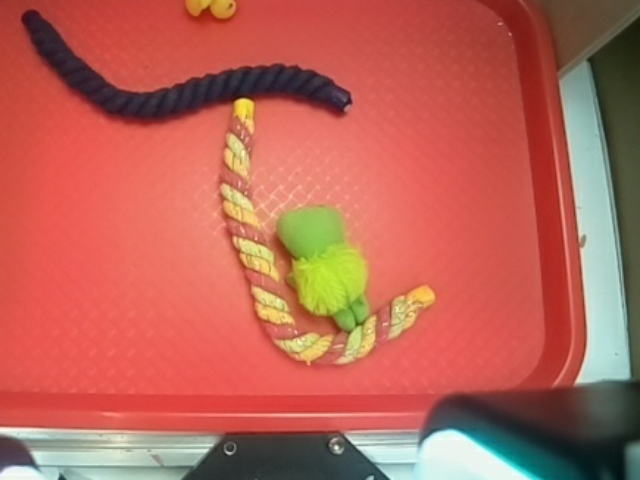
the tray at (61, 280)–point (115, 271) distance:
3.3 cm
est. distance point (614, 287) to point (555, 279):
5.8 cm
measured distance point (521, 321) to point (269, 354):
16.0 cm
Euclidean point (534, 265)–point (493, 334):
5.4 cm
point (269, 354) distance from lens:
28.4 cm
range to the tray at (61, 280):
27.0 cm
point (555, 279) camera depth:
32.2 cm
